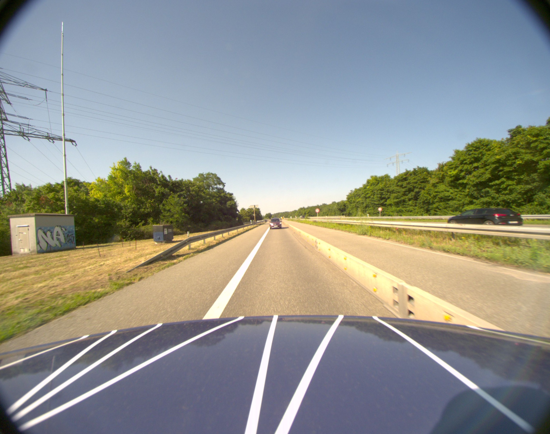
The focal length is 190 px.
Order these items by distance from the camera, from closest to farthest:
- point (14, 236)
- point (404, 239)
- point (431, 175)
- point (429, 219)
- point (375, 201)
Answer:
point (404, 239), point (14, 236), point (429, 219), point (431, 175), point (375, 201)

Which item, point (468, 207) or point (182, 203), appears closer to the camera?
point (468, 207)

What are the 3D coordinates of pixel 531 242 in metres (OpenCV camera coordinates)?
(7.54, 0.68, 5.71)

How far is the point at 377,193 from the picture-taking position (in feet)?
145

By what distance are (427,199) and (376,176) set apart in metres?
17.0

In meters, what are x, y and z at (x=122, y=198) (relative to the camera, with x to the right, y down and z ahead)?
(-20.52, -2.79, 25.86)

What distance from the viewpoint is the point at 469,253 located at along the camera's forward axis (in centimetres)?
707

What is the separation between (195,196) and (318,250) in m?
29.5

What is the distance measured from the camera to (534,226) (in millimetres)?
10639

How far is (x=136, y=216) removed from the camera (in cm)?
2477

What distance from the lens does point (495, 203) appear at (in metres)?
21.7

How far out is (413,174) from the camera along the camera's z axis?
3727 centimetres

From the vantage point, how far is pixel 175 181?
30.6 meters

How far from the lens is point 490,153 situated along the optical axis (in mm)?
21346

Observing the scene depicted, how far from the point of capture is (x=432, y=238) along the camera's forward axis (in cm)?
970

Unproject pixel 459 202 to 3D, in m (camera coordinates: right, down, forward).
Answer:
(24.47, -2.22, 25.70)

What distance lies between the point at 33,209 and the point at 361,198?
59254mm

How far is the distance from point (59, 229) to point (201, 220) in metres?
21.3

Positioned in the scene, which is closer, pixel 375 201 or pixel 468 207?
pixel 468 207

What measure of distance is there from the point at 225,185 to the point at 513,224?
42.2 m

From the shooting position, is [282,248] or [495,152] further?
[495,152]

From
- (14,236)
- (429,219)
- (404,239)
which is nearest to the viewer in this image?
(404,239)

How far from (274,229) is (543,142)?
26.5 metres
